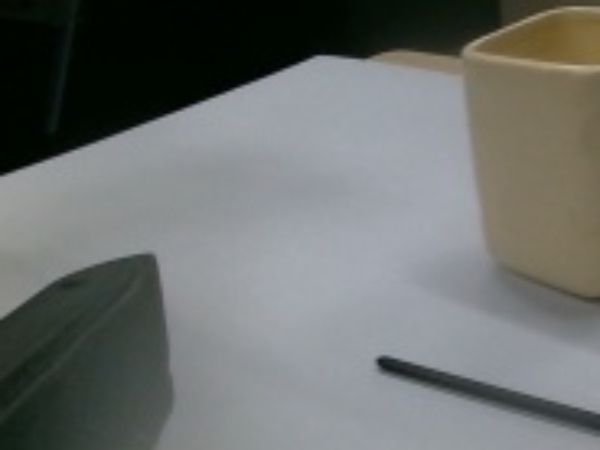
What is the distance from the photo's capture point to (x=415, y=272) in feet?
1.17

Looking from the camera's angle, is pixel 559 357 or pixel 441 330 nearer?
pixel 559 357

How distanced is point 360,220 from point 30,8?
0.20 meters

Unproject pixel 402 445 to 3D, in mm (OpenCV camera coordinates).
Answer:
(38, 81, 258)

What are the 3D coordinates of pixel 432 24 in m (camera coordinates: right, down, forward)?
(0.252, -0.383, 1.330)

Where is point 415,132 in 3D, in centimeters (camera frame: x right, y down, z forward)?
(8.7, -6.9, 52.3)

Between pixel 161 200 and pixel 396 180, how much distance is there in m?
0.16

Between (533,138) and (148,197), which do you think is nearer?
(533,138)

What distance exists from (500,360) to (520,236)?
0.196 feet

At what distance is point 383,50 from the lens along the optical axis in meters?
1.26

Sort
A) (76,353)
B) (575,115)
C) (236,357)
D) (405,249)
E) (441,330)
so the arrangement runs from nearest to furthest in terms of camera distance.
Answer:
(76,353) < (575,115) < (441,330) < (236,357) < (405,249)

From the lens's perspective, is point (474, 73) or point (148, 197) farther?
point (148, 197)

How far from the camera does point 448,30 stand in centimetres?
136.7

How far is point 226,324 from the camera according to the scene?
14.06 inches

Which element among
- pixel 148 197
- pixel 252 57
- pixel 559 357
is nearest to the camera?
pixel 559 357

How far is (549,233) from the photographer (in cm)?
29.2

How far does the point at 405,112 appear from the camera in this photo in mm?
564

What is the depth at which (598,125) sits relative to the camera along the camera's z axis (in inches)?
9.95

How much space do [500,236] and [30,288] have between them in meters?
0.27

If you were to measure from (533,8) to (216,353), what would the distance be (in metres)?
1.62

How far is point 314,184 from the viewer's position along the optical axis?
0.48 meters

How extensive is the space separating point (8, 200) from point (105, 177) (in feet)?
0.23

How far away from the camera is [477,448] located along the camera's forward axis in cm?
24.6
